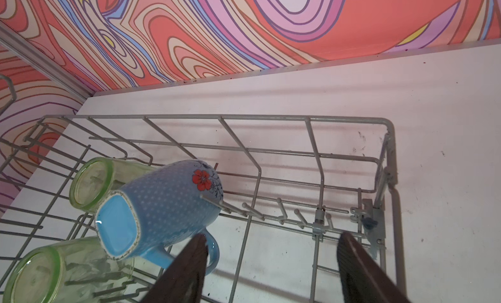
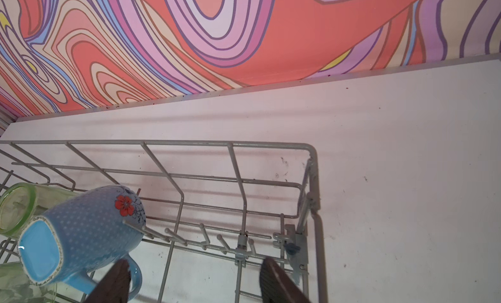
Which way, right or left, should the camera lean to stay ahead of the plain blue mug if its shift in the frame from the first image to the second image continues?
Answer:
left
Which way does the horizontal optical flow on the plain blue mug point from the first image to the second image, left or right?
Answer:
left
